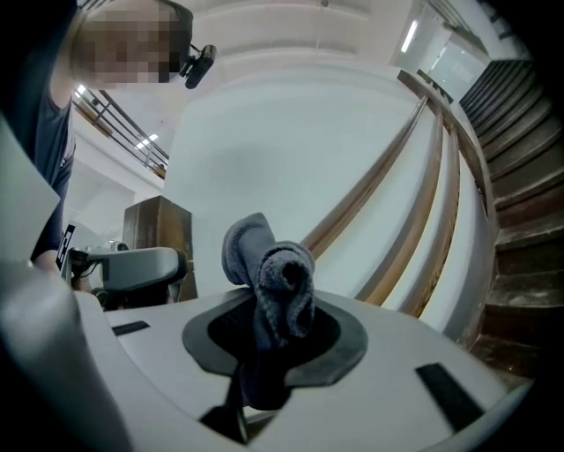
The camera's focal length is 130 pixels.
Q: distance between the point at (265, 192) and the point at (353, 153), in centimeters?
35.2
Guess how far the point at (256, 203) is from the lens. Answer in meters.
0.381
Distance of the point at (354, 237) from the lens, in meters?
0.362
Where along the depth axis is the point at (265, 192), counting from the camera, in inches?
15.3
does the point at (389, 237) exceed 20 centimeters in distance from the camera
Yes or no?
yes
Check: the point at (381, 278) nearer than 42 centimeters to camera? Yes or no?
yes
